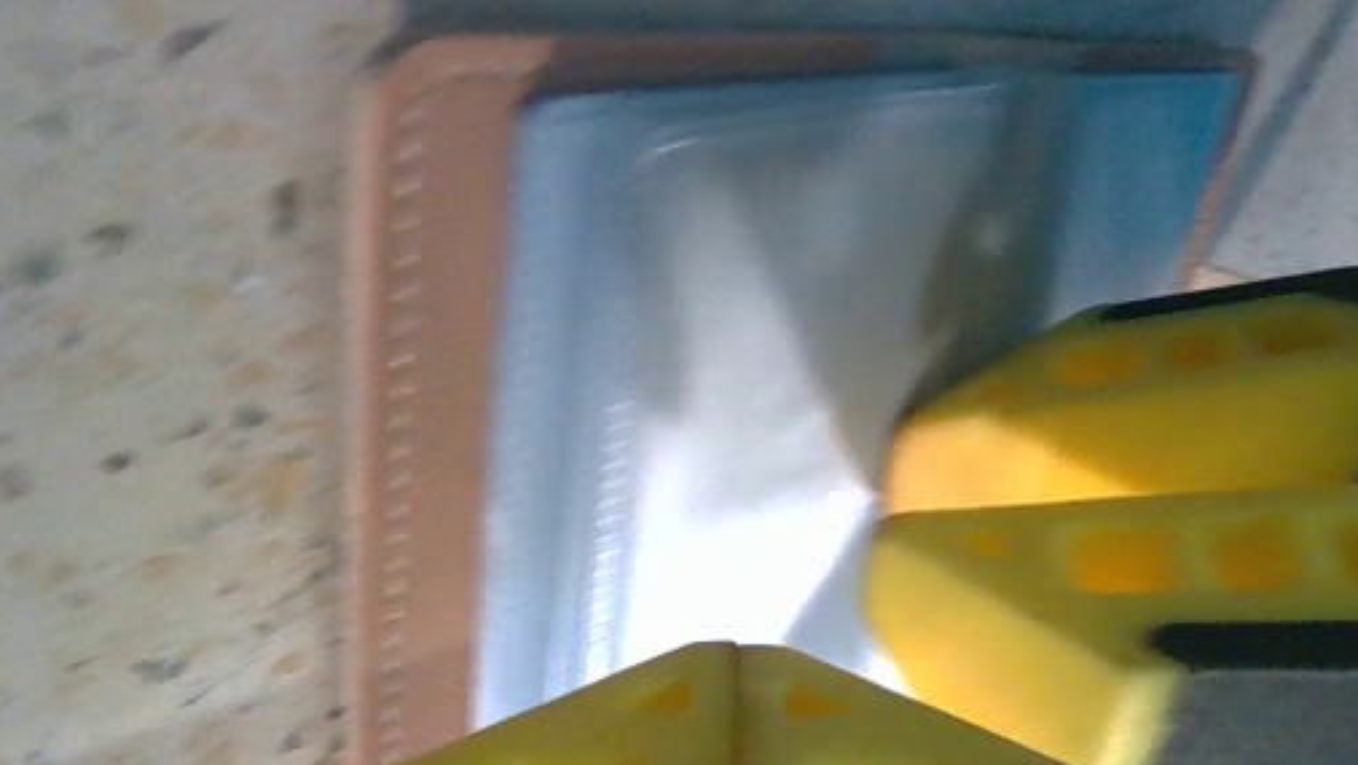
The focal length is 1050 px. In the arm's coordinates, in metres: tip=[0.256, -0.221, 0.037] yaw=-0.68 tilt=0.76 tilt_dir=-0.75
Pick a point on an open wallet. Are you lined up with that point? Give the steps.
Open wallet: pixel (441, 481)
Where the gripper would land, going straight down: (578, 563)
Error right in the picture ≈ -0.011 m
Error up in the picture ≈ 0.015 m
Picture right, in the arm's axes = (cos(yaw), sin(yaw)) = (cos(-0.68), sin(-0.68)) = (0.778, -0.629)
Picture up, in the arm's axes = (-sin(yaw), cos(yaw)) = (0.629, 0.778)
Move = error right × picture right + error up × picture up = -0.011 × (0.778, -0.629) + 0.015 × (0.629, 0.778) = (0.001, 0.019) m
Goal = tip + move = (0.256, -0.221) + (0.001, 0.019) = (0.257, -0.202) m
Length of the move = √(0.001² + 0.019²) = 0.019 m
Lined up (within 0.02 m)? 0.019 < 0.02, so yes
